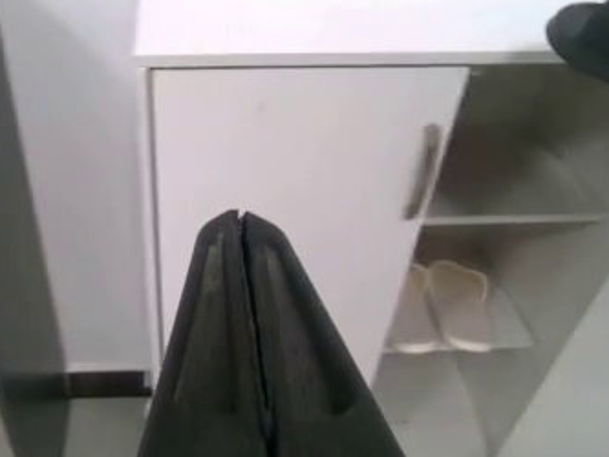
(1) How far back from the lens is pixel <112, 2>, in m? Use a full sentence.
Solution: The camera sees pixel <112, 2> at a depth of 0.678 m.
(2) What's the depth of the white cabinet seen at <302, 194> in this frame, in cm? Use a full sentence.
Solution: The z-distance from the camera to the white cabinet seen at <302, 194> is 55.2 cm.
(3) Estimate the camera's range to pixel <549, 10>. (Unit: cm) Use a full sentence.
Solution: Along the camera's viewing axis, pixel <549, 10> is 60.1 cm out.
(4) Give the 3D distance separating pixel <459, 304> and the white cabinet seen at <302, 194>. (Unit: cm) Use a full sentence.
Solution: A string stretched from pixel <459, 304> to the white cabinet seen at <302, 194> would measure 40.0 cm.
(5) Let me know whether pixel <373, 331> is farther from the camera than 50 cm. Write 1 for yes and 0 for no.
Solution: 1
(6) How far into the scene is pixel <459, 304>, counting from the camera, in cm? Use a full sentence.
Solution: Along the camera's viewing axis, pixel <459, 304> is 86.3 cm out.
